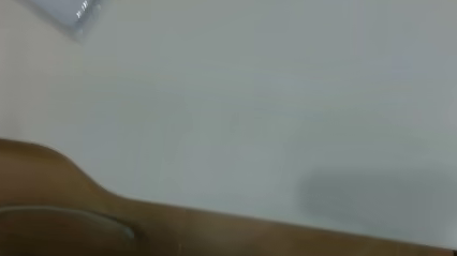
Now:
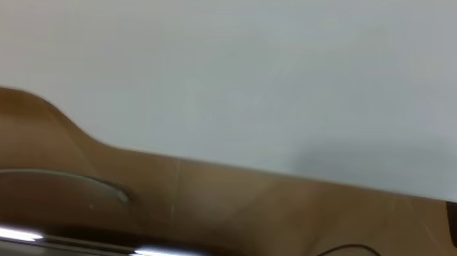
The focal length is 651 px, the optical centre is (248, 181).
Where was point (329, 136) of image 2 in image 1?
[332, 187]
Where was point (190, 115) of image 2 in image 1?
[198, 166]
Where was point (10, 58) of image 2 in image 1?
[26, 113]
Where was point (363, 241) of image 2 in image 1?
out of view
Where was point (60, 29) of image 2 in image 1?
[75, 86]
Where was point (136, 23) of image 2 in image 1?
[147, 79]
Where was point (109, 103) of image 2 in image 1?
[121, 155]
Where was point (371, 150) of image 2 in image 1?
[373, 200]
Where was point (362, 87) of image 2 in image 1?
[363, 140]
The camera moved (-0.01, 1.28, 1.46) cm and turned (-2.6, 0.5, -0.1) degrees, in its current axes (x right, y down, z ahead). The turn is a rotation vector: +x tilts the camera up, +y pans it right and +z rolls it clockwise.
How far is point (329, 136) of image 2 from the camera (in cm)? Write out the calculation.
In image 1: (332, 187)
Lens distortion: small
Corrected for the turn = (332, 187) rotated by (2.6, -0.5, 0.1) degrees = (326, 158)
Shift in y = 158 − 136 = 22 px
Pixels from centre = 158 − 181 = -23 px
Depth = (focal length × move down − pixels from centre × move ahead) / shift = (651 × 1.28 − (-23) × 1.46) / 22 = (833.28 − (-33.58)) / 22 = 866.86 / 22 = 39.4 cm
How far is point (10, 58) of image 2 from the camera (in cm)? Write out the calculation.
In image 1: (26, 113)
Lens distortion: small
Corrected for the turn = (26, 113) rotated by (2.6, -0.5, 0.1) degrees = (18, 82)
Shift in y = 82 − 58 = 24 px
Pixels from centre = 82 − 181 = -99 px
Depth = (focal length × move down − pixels from centre × move ahead) / shift = (651 × 1.28 − (-99) × 1.46) / 24 = (833.28 − (-144.54)) / 24 = 977.82 / 24 = 40.7 cm
